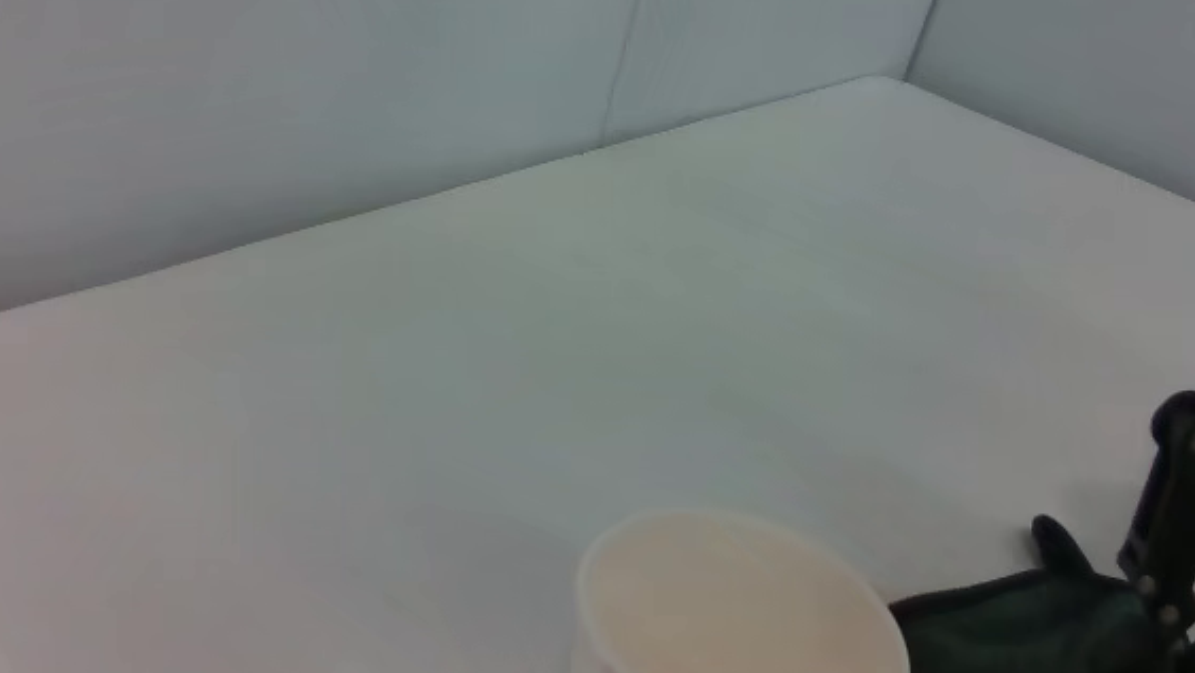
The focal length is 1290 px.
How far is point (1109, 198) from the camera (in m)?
0.837
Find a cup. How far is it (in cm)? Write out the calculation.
Pixel: (737, 659)
Edges: (576, 648), (905, 648)
Size in the image = 905 - 576 = 329 px
True size ~ 7.3 cm
Depth = focal length * true size / size in the image = 1290 * 7.3 / 329 = 28.6 cm
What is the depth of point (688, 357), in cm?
53.6
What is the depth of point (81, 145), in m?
0.469
